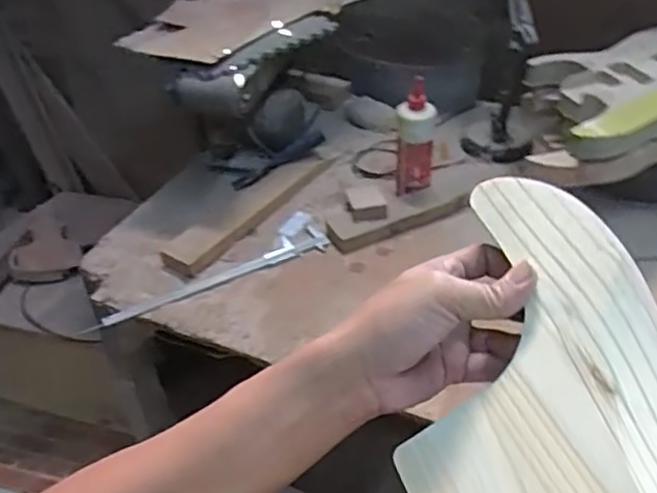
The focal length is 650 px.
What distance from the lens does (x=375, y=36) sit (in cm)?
156.4

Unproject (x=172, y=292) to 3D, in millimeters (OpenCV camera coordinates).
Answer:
(-255, 75, 1071)

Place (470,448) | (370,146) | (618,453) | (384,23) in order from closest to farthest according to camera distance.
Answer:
(618,453), (470,448), (370,146), (384,23)

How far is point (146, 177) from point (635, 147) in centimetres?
145.5

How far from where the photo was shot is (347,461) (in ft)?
4.484

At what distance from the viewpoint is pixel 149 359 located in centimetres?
129.8

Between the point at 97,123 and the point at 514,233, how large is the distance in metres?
1.752

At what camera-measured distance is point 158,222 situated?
1.241 metres

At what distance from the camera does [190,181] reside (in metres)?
1.309

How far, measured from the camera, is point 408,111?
113.7 centimetres

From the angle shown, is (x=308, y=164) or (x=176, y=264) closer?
(x=176, y=264)

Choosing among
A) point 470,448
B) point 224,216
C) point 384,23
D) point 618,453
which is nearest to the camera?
point 618,453

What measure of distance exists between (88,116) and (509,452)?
181.3 cm

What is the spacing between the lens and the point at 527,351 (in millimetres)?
370

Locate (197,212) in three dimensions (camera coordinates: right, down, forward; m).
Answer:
(-0.253, -0.065, 1.264)

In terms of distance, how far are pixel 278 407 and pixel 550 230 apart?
0.192m

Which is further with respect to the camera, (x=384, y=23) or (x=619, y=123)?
(x=384, y=23)

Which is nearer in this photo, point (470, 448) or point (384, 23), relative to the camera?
point (470, 448)

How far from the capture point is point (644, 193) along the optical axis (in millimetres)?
1166

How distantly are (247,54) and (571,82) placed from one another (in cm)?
54.1

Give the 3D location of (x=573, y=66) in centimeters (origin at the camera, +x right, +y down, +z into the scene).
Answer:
(40.7, -29.8, 108.5)

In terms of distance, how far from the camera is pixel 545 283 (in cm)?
38.1

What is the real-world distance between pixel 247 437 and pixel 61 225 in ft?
5.134
